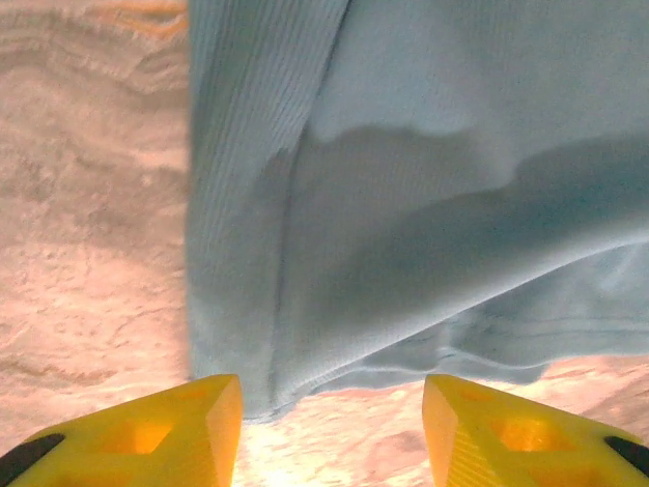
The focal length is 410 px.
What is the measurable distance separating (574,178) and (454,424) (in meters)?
0.090

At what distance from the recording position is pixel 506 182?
4.75 inches

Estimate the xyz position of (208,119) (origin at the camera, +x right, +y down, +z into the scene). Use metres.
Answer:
(-0.029, -0.031, 0.102)

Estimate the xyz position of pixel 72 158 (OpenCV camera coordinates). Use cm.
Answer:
(-6.4, -2.2, 10.2)

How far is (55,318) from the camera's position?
0.125 metres

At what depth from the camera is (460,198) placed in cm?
12.1

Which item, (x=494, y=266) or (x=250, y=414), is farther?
(x=250, y=414)

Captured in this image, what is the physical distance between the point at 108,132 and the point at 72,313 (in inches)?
2.38

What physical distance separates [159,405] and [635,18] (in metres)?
0.142

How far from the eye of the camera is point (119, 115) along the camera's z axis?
9.9 centimetres

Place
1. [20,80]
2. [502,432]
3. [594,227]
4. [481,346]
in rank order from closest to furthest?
1. [502,432]
2. [20,80]
3. [594,227]
4. [481,346]

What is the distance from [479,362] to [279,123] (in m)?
0.112

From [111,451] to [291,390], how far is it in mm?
85

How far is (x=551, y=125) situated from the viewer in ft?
0.373

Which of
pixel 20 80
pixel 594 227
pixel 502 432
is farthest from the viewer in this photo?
pixel 594 227

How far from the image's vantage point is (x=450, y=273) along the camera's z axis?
0.125m

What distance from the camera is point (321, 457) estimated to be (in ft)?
0.583

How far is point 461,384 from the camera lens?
8.2 centimetres

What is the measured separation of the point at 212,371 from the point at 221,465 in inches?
2.59

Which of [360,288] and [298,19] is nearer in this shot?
[298,19]

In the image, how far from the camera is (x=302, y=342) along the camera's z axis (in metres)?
0.134

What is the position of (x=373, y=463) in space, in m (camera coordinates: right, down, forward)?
(0.023, 0.101, 0.185)
